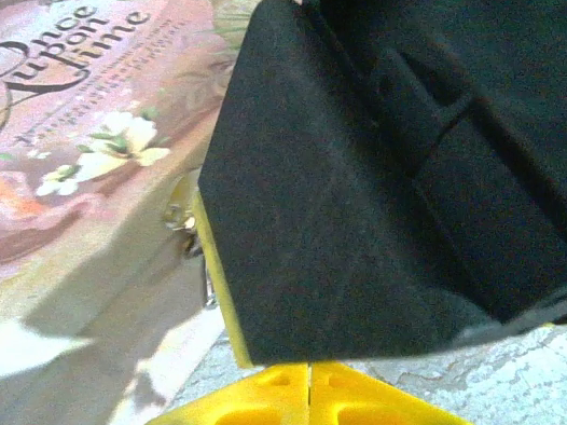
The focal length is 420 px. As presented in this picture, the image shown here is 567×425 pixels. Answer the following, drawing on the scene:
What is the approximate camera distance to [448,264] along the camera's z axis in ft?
0.146

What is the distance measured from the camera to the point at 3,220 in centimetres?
11.5

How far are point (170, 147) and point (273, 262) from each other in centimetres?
7.9

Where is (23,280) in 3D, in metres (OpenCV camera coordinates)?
(-0.061, 0.016, 0.101)

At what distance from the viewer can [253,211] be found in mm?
64

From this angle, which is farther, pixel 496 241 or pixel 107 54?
pixel 107 54

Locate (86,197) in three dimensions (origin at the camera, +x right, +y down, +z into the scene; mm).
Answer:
(-53, -4, 116)

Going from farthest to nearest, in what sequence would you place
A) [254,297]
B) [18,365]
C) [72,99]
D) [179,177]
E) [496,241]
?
[72,99], [179,177], [18,365], [254,297], [496,241]

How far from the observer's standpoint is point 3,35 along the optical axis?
17.9 cm

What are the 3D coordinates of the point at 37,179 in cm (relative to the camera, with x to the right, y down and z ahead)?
(-7.0, -0.9, 12.3)

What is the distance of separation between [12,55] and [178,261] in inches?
4.42

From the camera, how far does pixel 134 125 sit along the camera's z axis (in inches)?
5.23

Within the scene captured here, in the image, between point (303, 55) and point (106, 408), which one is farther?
point (106, 408)

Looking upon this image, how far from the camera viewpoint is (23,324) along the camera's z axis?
94 mm

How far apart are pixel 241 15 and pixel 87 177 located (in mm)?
87

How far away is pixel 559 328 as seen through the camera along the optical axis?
15.2cm

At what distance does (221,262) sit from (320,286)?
25 millimetres

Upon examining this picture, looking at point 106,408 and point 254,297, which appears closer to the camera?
point 254,297

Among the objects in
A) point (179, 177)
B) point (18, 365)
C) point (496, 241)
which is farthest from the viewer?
point (179, 177)

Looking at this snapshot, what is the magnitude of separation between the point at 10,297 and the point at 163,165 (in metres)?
0.049

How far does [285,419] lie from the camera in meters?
0.066

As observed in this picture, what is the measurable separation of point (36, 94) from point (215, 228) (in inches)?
4.46

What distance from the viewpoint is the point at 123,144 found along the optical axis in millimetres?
129
